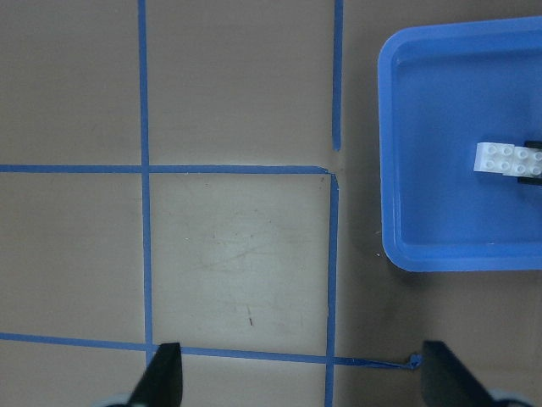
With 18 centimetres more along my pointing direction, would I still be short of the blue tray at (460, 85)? yep
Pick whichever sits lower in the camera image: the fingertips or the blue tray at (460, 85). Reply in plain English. In the camera image, the fingertips appear lower than the blue tray at (460, 85).
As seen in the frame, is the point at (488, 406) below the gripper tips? Yep.
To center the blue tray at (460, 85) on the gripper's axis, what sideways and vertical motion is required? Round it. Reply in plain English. The in-plane displacement from the gripper axis to the blue tray at (460, 85) amounts to 20 centimetres to the right and 16 centimetres up.
